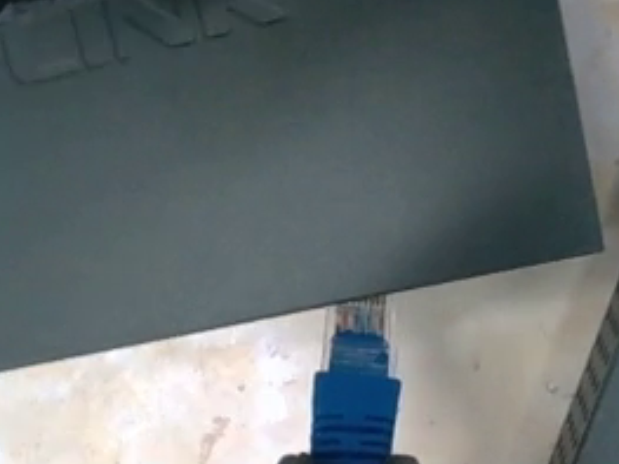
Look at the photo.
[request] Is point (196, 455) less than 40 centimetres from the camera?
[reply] Yes
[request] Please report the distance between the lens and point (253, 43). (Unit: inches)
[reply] 6.3 inches
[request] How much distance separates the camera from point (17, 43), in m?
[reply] 0.168 metres
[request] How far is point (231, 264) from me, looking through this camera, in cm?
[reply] 16.7 centimetres
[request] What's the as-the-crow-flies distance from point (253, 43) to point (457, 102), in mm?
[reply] 33 millimetres
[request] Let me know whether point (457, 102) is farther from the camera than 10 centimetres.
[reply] Yes
